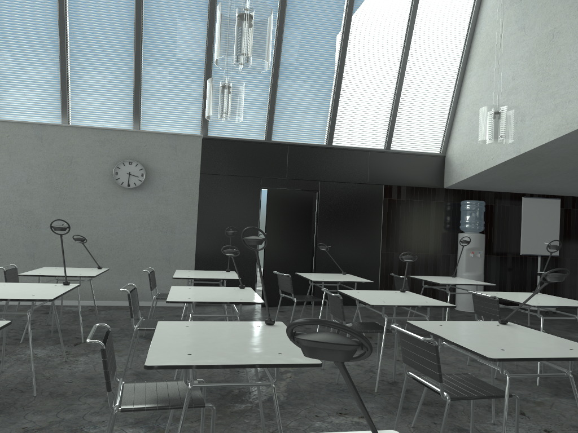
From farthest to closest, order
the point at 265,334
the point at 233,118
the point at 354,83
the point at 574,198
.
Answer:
1. the point at 574,198
2. the point at 354,83
3. the point at 233,118
4. the point at 265,334

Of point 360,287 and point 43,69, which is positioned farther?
point 360,287

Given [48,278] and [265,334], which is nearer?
[265,334]

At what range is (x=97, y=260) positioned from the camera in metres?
7.07

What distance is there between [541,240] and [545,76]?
3159 mm

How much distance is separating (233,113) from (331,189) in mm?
3495

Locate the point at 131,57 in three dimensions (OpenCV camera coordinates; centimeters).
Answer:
(-223, -226, 711)

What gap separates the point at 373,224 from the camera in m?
8.12

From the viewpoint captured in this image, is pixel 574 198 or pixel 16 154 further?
pixel 574 198

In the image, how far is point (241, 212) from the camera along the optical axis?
7.70 metres

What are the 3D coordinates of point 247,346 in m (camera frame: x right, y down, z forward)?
(-0.19, 0.59, 2.27)

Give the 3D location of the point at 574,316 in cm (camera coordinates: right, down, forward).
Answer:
(246, 86, 431)

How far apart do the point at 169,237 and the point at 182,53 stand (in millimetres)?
2675

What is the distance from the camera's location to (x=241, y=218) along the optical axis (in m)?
7.70

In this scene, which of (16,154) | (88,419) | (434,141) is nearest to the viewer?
(88,419)

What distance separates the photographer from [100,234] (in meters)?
7.08

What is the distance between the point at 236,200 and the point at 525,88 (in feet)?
14.1

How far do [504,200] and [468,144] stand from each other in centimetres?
153

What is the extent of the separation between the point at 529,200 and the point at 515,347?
649cm

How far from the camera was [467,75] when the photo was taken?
7.90 m

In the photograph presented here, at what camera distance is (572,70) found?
570 cm

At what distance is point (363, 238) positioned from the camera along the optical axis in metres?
8.08

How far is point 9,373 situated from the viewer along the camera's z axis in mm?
3837
